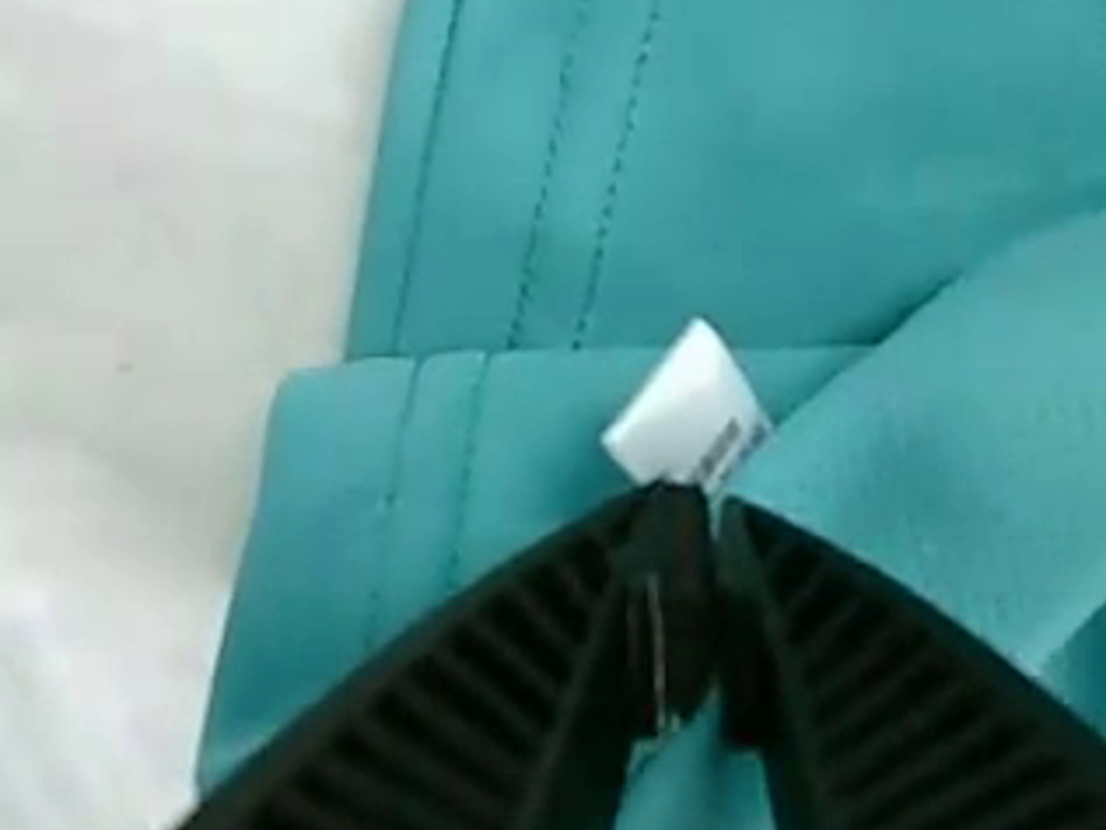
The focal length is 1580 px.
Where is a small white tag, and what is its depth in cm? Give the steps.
Position in the image: (694, 418)
Endpoints: (631, 478), (740, 369)
Span in pixels = √((740 - 631)² + (478 - 369)²) = 154 px
True span ≈ 1.7 cm
Depth = focal length · true span / span in pixels = 1580 · 1.7 / 154 = 17.4 cm
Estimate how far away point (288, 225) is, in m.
0.173
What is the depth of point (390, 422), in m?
0.173
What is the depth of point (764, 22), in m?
0.162
